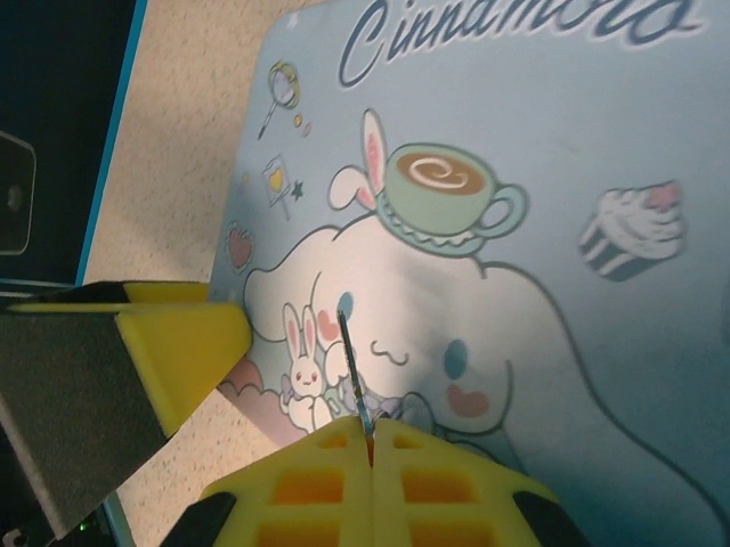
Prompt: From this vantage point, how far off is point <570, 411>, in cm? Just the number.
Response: 7.1

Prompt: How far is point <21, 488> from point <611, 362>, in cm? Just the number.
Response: 14.3

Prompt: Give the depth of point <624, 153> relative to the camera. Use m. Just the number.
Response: 0.069

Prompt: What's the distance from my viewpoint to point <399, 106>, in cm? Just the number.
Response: 10.4

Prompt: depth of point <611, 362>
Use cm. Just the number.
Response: 6.7

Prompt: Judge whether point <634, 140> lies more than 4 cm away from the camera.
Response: yes

